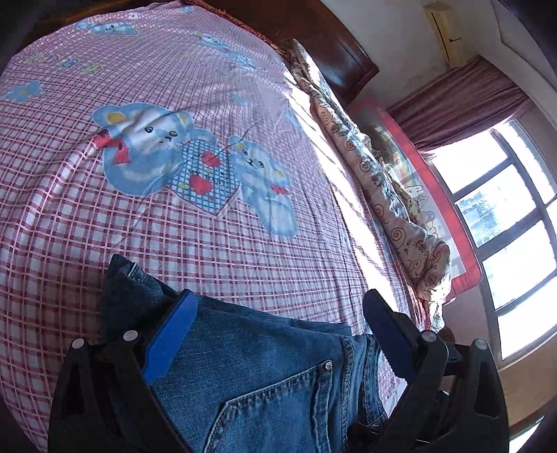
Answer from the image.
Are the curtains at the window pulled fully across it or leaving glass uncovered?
Leaving glass uncovered
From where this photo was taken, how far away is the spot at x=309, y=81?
roughly 902 mm
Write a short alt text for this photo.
A pair of dark blue jeans lies on a bed with a checked, bear-print sheet, in front of a gripper's blue-tipped fingers.
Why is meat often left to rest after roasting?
So it keeps its juices when cut
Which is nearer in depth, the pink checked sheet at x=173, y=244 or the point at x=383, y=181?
the pink checked sheet
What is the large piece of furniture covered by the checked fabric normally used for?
It is a bed, which is normally used for sleeping or resting.
